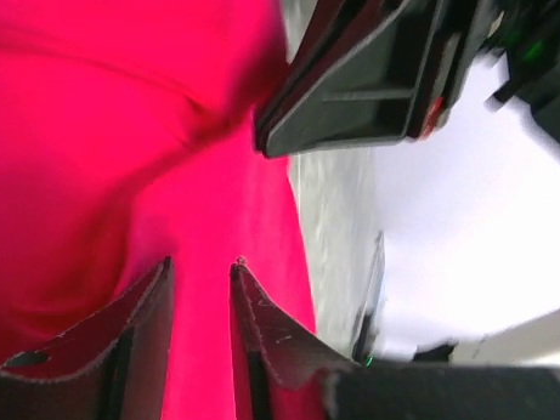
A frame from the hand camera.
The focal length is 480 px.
1. How far ahead, along the approach direction, is the red cloth at (46, 85) from the gripper fingers (mm)?
27 millimetres from the fingertips.
2. Which direction, left or right, aligns the end effector with the red cloth at (46, 85)?
From what I can see, left.
